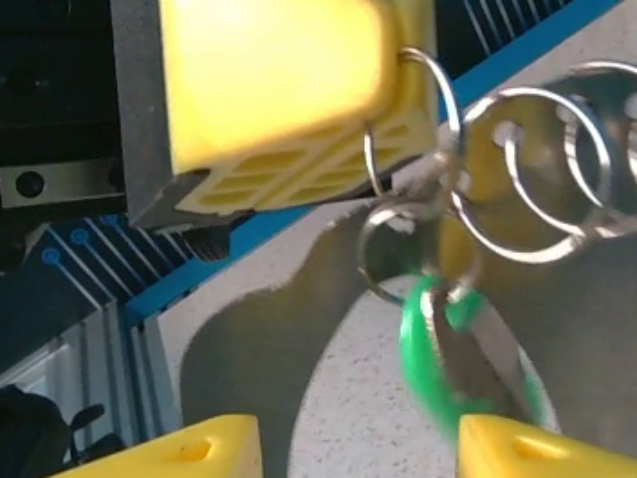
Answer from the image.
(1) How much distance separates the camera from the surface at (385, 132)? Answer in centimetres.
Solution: Somewhere near 10 cm.
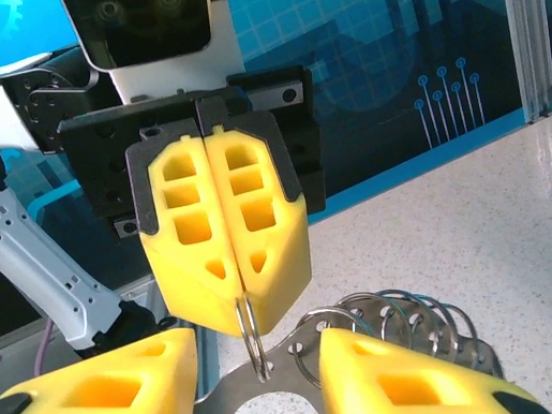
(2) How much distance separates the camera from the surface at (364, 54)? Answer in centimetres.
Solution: Somewhere near 73 cm.
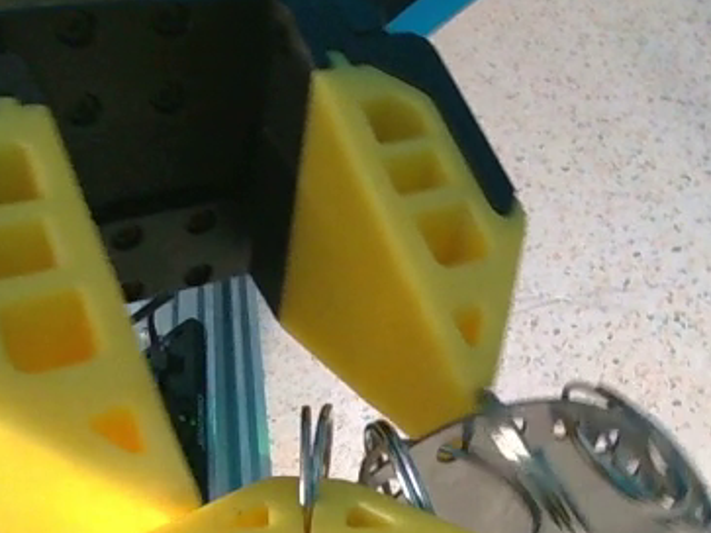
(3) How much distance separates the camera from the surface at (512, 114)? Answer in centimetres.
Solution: Somewhere near 50 cm.
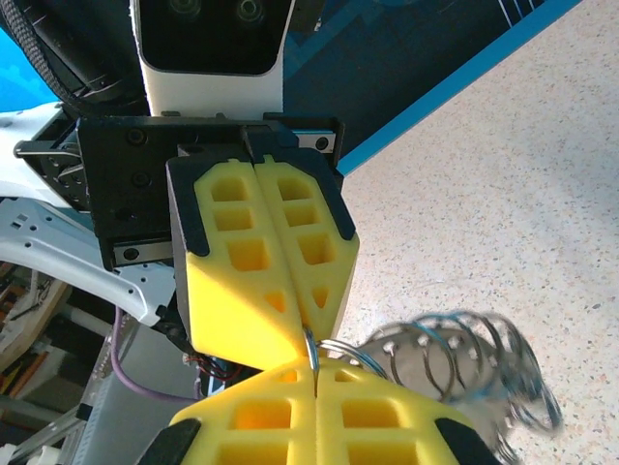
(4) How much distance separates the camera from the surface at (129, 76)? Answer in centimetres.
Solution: Somewhere near 17 cm.
